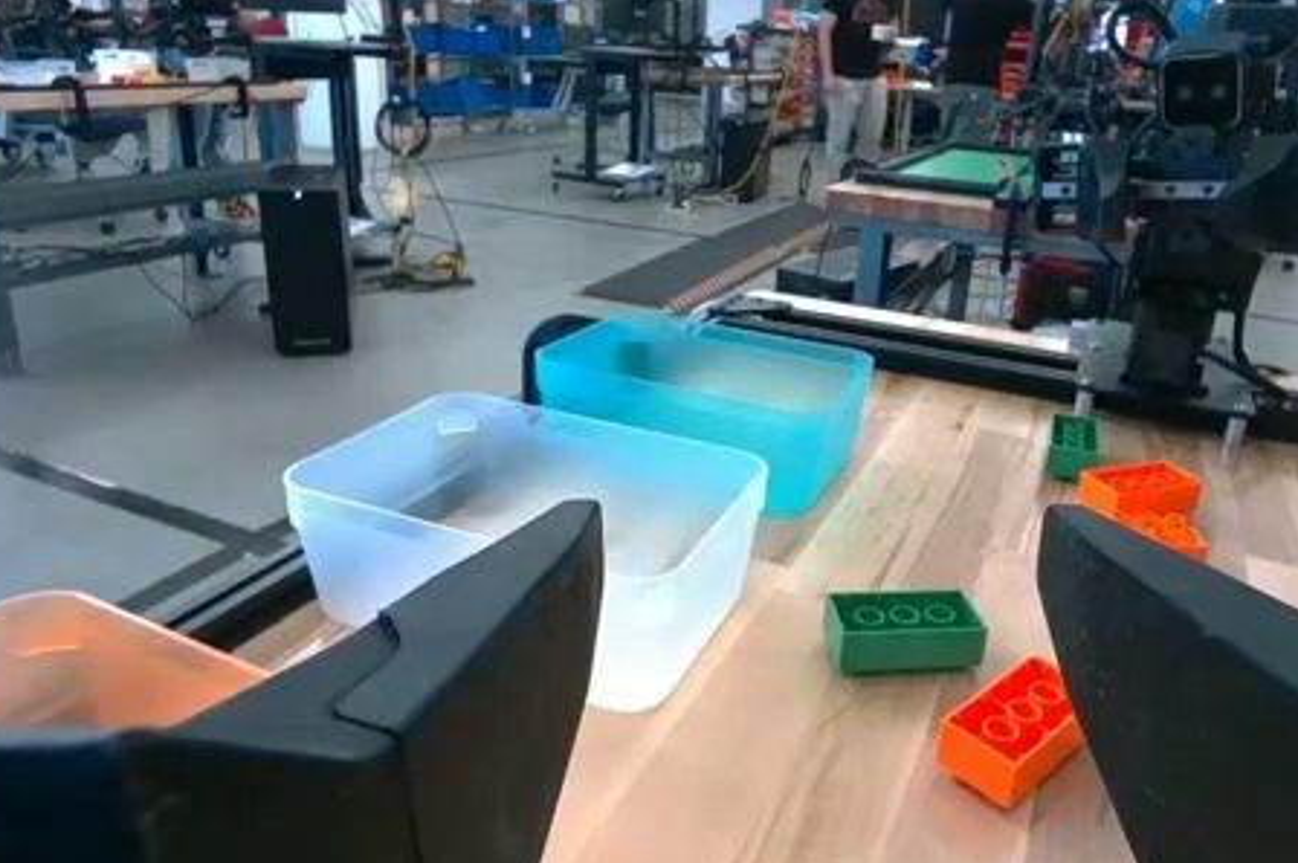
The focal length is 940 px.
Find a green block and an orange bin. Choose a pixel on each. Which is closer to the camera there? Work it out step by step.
Green block: pixel (893, 629), depth: about 39.4 cm
Orange bin: pixel (47, 658), depth: about 30.6 cm
Compare the depths: 30.6 < 39.4
Closer: orange bin
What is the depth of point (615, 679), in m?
0.359
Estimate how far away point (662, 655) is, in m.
0.358
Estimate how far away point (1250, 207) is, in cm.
54.3
